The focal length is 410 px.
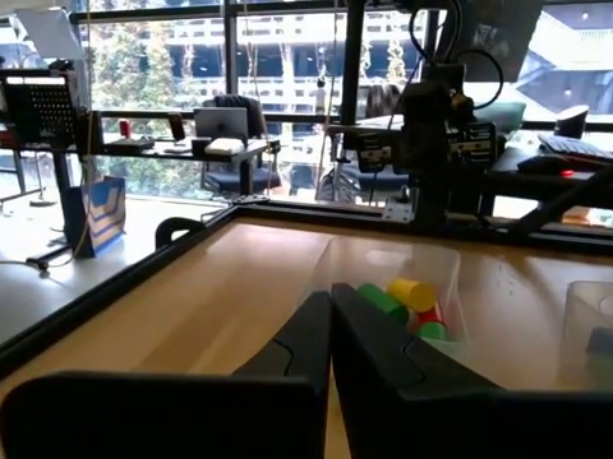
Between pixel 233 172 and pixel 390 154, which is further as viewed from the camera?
pixel 233 172

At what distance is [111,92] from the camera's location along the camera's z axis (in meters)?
3.206

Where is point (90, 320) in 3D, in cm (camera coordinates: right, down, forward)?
(-23.6, 10.0, 43.2)

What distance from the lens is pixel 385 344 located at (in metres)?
0.071

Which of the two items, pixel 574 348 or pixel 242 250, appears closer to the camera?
pixel 574 348

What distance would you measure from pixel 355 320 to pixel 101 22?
12.272 ft

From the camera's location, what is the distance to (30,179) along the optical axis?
3.585 m

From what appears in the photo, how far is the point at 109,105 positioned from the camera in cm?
323.6

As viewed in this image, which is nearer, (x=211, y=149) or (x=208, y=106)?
(x=211, y=149)

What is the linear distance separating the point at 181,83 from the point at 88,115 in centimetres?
112.2

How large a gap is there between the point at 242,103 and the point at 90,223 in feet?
4.536

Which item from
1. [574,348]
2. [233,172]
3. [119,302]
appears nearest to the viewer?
[574,348]

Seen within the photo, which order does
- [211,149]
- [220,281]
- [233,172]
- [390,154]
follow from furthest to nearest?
1. [233,172]
2. [211,149]
3. [390,154]
4. [220,281]

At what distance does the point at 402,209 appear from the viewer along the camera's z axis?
0.807 meters

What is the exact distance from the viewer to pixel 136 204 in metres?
3.489

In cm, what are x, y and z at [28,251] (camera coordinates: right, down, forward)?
(-200.5, 16.1, 282.4)

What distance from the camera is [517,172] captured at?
687 millimetres

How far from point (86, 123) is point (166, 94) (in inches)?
43.75

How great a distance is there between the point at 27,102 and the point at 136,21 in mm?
1264

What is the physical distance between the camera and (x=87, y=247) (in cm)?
282.2

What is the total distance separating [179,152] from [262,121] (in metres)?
0.598

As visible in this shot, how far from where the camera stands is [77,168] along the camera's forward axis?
2.745 meters

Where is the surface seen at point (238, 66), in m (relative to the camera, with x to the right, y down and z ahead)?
(-0.510, -1.204, 3.032)
